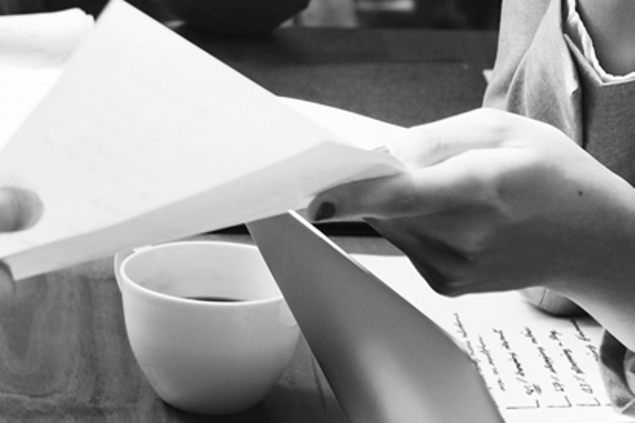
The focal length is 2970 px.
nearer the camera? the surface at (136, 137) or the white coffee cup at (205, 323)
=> surface at (136, 137)
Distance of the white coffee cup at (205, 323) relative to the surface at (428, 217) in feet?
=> 0.5
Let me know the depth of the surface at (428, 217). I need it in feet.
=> 4.7
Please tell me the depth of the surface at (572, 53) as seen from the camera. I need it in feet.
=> 6.0
